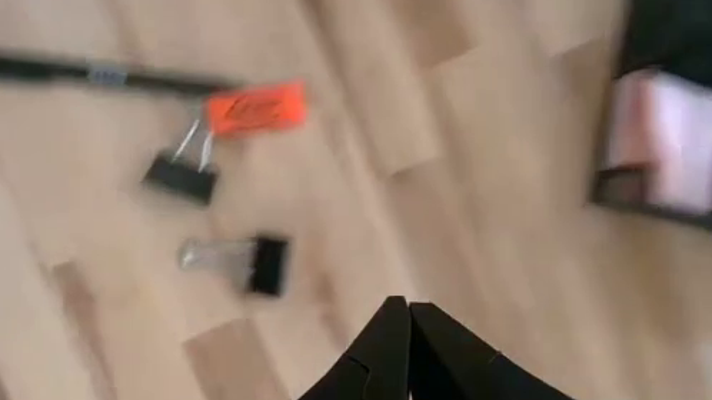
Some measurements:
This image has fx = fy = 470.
Query: Quick check: width of the orange eraser located at (256, 109)? Roughly is fine.
Result: 2 cm
Query: What is the longest dimension of the orange eraser located at (256, 109)? Roughly is fine.
Result: 5 cm
